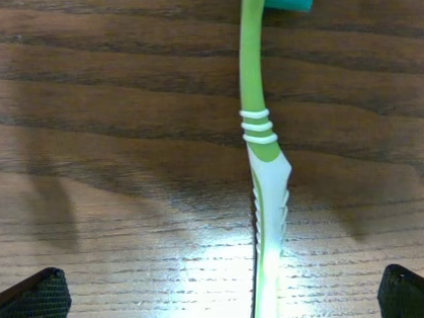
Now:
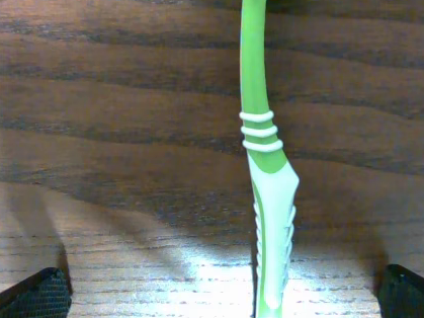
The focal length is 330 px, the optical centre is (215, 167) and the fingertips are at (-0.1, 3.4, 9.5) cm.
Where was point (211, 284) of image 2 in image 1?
[216, 262]
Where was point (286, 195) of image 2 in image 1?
[281, 181]
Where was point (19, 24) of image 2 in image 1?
[50, 38]
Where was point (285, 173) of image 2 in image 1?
[280, 162]
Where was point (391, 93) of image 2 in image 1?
[367, 93]
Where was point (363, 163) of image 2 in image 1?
[346, 153]
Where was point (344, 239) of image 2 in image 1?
[331, 220]
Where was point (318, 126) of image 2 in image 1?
[306, 121]
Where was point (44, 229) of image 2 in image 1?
[68, 216]
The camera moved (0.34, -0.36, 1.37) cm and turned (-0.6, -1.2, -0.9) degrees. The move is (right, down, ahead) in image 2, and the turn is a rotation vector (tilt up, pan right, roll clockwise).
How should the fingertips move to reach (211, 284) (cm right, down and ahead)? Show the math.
Match in image 1: (216, 262)
Lens distortion: small
With the camera's turn undone = (216, 262) rotated by (0.6, 1.2, 0.9) degrees = (221, 258)
Shift in y = 258 - 284 = -26 px
Pixels from centre = 258 - 167 = 91 px
Depth = (focal length * move down - pixels from centre * move ahead) / shift = (330 * (-0.36) - 91 * 1.37) / (-26) = (-118.8 - 124.67) / (-26) = -243.47 / (-26) = 9.4 cm
Right of the camera = (x - centre x) * depth / focal length = (211 - 215) * 9.4 / 330 = -0.1 cm
Down from the camera = (y - centre y) * depth / focal length = (284 - 167) * 9.4 / 330 = 3.3 cm
From the fingertips = (right, down, depth) - fingertips = (-0.1, 3.3, 9.4) - (-0.1, 3.4, 9.5) = (0.0, -0.1, -0.1) cm
Between the fingers? yes
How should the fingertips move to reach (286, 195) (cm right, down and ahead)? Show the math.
Match in image 1: (281, 181)
Lens distortion: small
With the camera's turn undone = (281, 181) rotated by (0.6, 1.2, 0.9) degrees = (288, 179)
Shift in y = 179 - 195 = -16 px
Pixels from centre = 179 - 167 = 12 px
Depth = (focal length * move down - pixels from centre * move ahead) / shift = (330 * (-0.36) - 12 * 1.37) / (-16) = (-118.8 - 16.44) / (-16) = -135.24 / (-16) = 8.5 cm
Right of the camera = (x - centre x) * depth / focal length = (286 - 215) * 8.5 / 330 = 1.8 cm
Down from the camera = (y - centre y) * depth / focal length = (195 - 167) * 8.5 / 330 = 0.7 cm
From the fingertips = (right, down, depth) - fingertips = (1.8, 0.7, 8.5) - (-0.1, 3.4, 9.5) = (1.9, -2.7, -1.0) cm
Between the fingers? no
